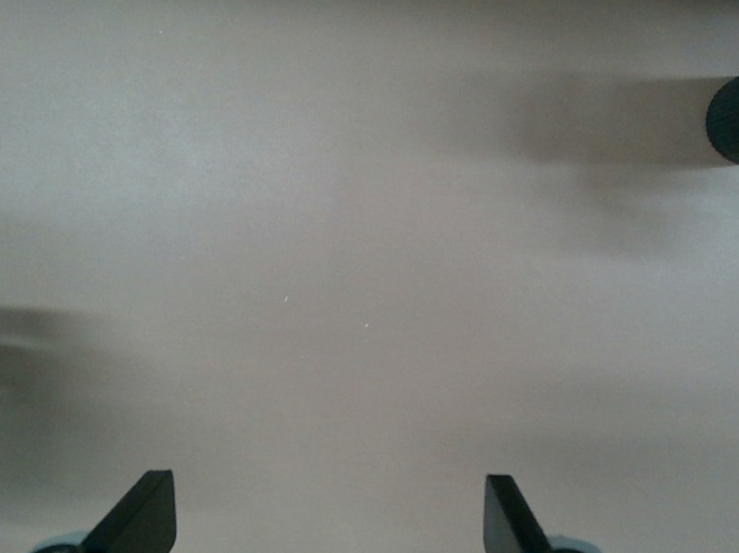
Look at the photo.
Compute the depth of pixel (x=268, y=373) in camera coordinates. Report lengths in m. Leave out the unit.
0.627
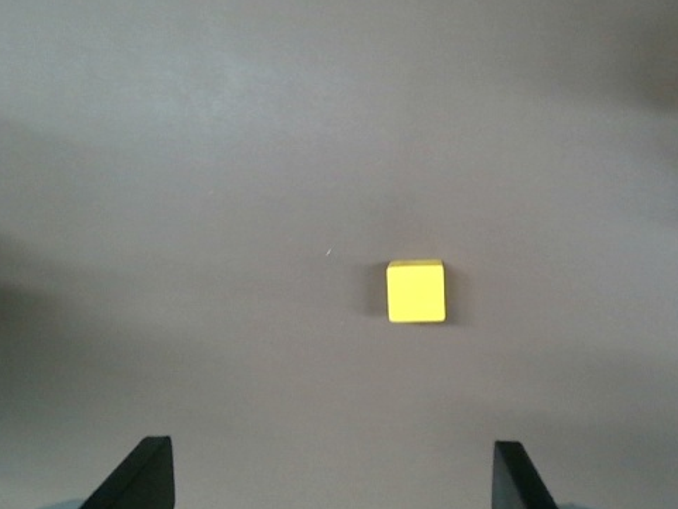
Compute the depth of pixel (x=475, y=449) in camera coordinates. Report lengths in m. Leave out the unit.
0.531
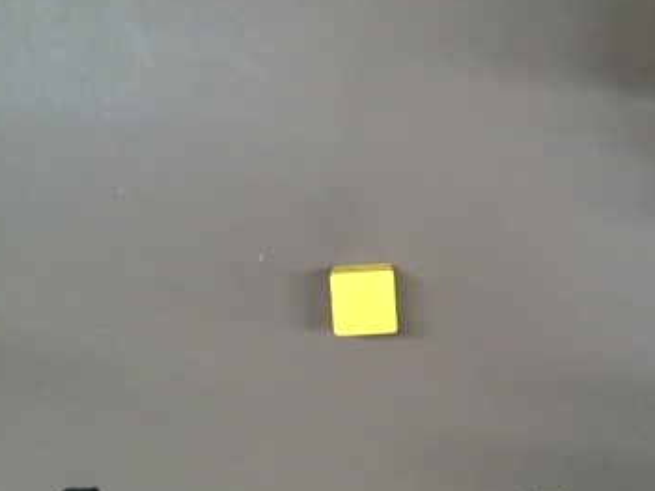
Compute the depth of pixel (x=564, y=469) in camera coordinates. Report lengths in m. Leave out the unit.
0.611
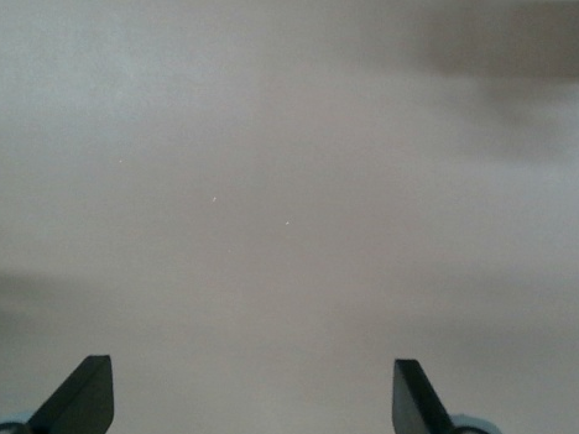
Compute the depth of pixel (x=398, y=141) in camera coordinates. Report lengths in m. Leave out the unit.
0.599
